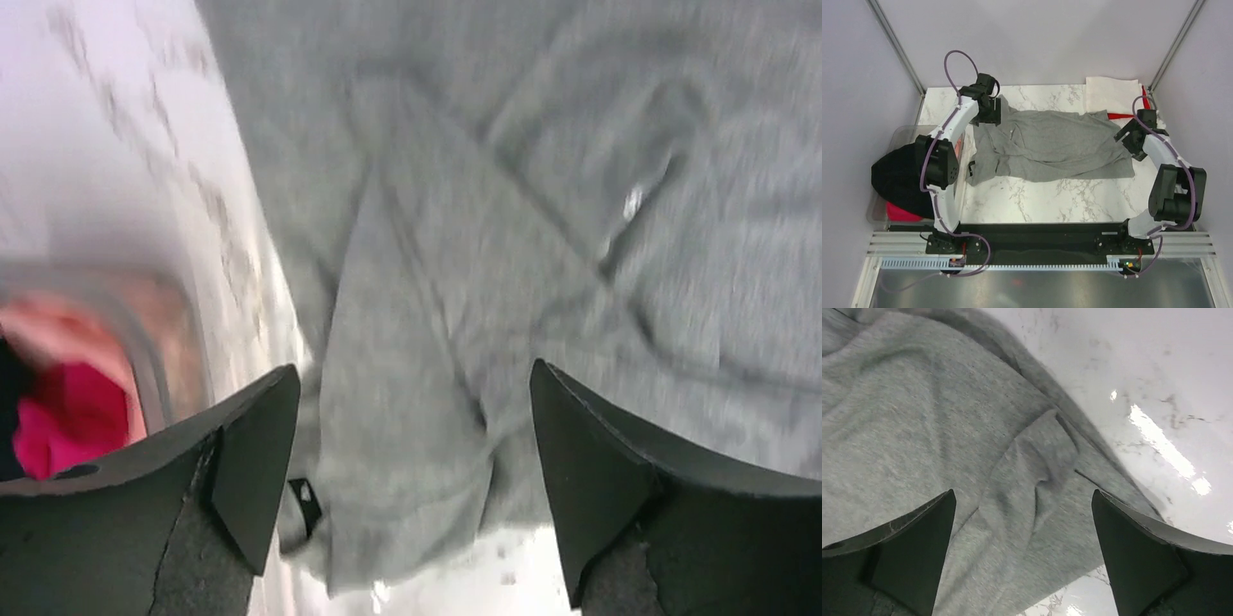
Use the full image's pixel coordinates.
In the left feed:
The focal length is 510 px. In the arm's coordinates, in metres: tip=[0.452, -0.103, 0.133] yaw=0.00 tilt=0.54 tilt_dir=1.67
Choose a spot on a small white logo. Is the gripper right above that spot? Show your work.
Small white logo: at (632, 201)
Where the gripper would land: (428, 271)
Offset right in the picture ~ 0.096 m
Offset up in the picture ~ 0.036 m
Picture right, in the arm's axes = (cos(yaw), sin(yaw)) = (cos(0.00), sin(0.00)) = (1.000, 0.000)
Picture up, in the arm's axes = (-sin(yaw), cos(yaw)) = (0.000, 1.000)
Move = offset right * picture right + offset up * picture up = 0.096 * (1.000, 0.000) + 0.036 * (0.000, 1.000) = (0.096, 0.036) m
Goal = tip + move = (0.452, -0.103) + (0.096, 0.036) = (0.548, -0.067) m
Distance to move = sqrt(0.096**2 + 0.036**2) = 0.103 m
Lined up (within 0.02 m)? 0.103 >= 0.02, so no
